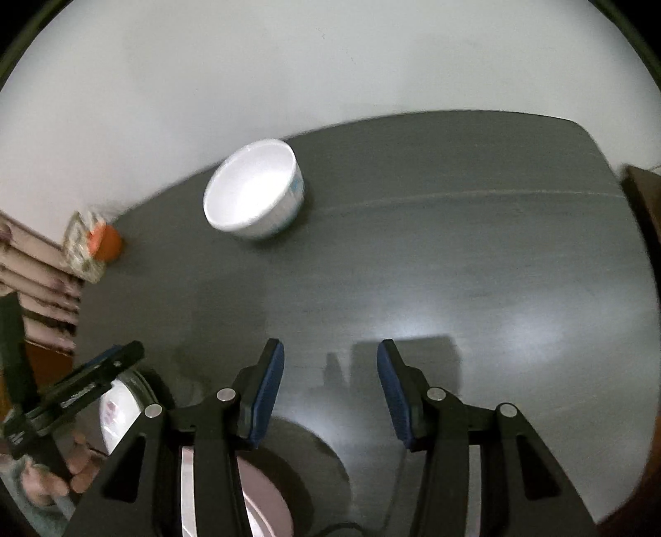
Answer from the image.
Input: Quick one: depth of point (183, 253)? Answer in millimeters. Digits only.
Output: 320
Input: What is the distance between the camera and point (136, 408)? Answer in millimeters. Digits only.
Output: 244
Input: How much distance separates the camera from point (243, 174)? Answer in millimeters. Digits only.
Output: 266
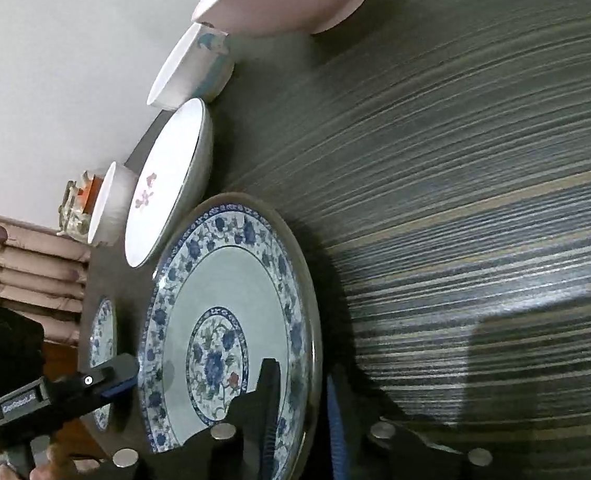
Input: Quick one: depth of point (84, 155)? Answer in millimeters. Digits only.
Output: 624
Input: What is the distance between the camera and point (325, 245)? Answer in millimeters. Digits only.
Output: 151
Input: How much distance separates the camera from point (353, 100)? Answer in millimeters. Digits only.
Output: 165
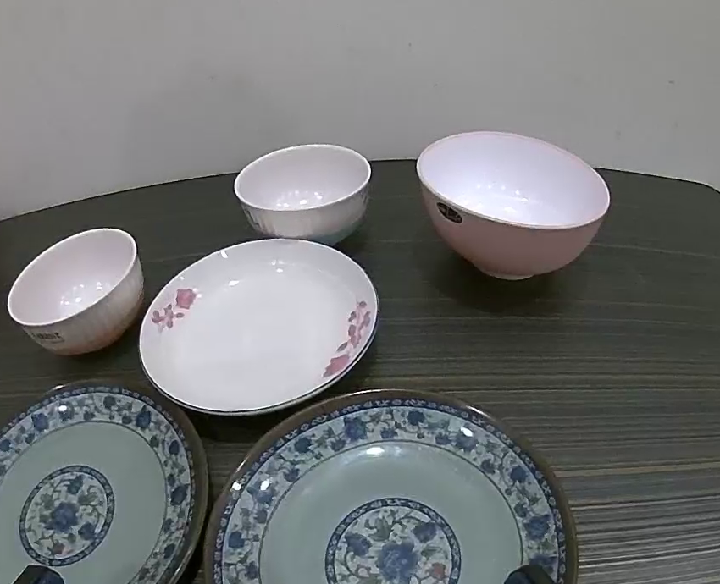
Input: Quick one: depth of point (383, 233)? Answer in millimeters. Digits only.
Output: 461
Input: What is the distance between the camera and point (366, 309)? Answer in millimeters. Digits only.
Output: 362
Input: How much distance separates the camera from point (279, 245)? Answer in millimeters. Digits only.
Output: 411
